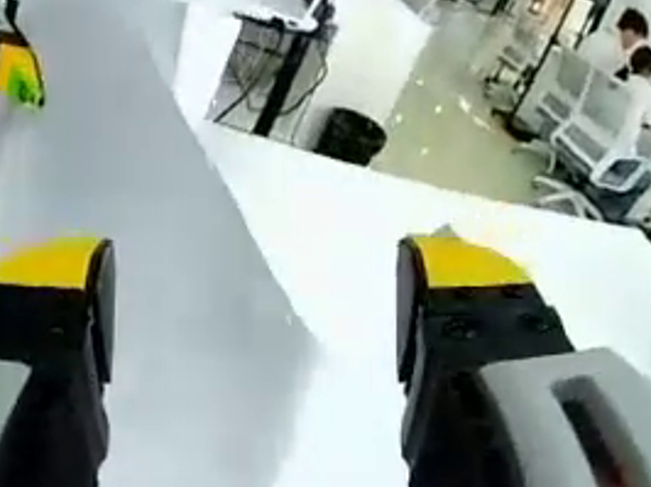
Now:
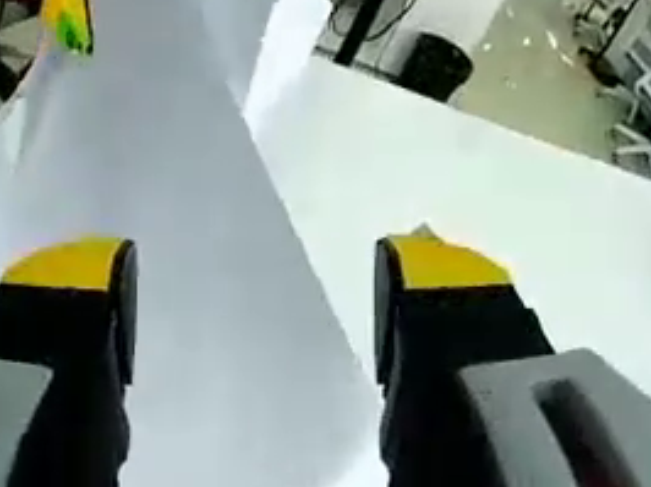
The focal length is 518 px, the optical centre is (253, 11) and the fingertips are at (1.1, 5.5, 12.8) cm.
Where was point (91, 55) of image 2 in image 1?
[43, 108]
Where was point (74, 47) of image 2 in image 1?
[27, 100]
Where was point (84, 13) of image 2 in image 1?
[34, 71]
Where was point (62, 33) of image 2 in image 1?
[14, 88]
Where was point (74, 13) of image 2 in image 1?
[26, 71]
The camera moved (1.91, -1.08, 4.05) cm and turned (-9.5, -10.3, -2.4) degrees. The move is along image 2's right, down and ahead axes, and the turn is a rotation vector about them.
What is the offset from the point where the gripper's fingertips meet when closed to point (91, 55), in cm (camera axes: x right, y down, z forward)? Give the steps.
Same point in image 1: (43, 108)
Lens distortion: too large to triangulate
Depth by eye: about 27.0 cm
Right of the camera: about -8.7 cm
Down from the camera: about 2.4 cm
Offset = (right, down, depth) - fingertips = (-8.7, 2.4, 27.0) - (1.1, 5.5, 12.8) = (-9.8, -3.1, 14.2) cm
Between the fingers? no
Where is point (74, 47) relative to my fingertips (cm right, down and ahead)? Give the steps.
Same point in image 1: (27, 100)
Lens distortion: too large to triangulate
Depth by eye: about 27.8 cm
Right of the camera: about -10.0 cm
Down from the camera: about 2.0 cm
Offset = (right, down, depth) - fingertips = (-10.0, 2.0, 27.8) - (1.1, 5.5, 12.8) = (-11.1, -3.5, 15.0) cm
Between the fingers? no
